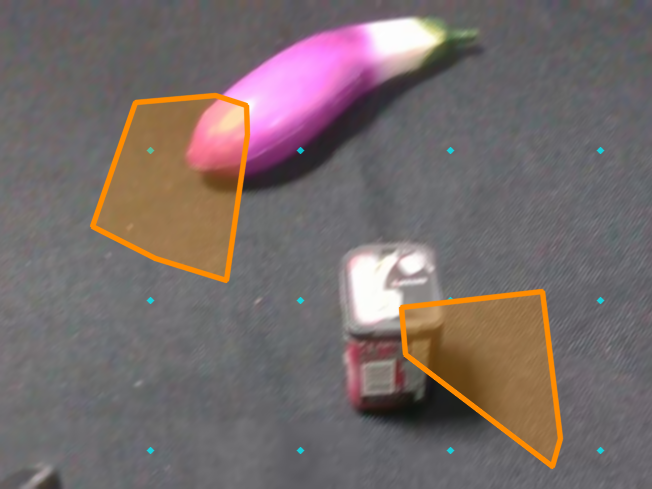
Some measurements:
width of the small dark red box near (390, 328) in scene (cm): 4.2
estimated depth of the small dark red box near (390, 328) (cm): 33.5
